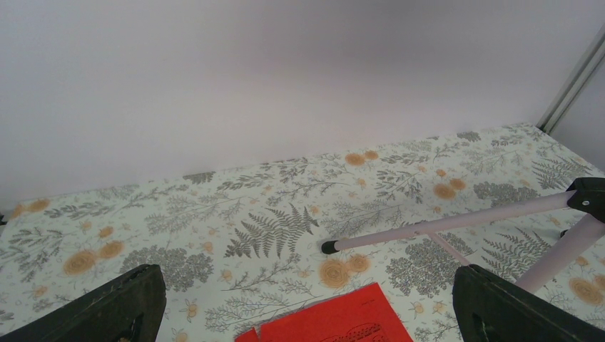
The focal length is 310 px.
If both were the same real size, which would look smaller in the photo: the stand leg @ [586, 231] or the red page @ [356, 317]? the red page
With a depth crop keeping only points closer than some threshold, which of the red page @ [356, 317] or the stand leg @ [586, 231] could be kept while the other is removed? the stand leg
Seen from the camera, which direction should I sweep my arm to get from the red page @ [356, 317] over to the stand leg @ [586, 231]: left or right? right
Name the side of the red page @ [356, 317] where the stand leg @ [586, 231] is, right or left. right
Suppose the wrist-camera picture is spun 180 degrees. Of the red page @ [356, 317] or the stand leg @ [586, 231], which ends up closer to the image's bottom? the stand leg
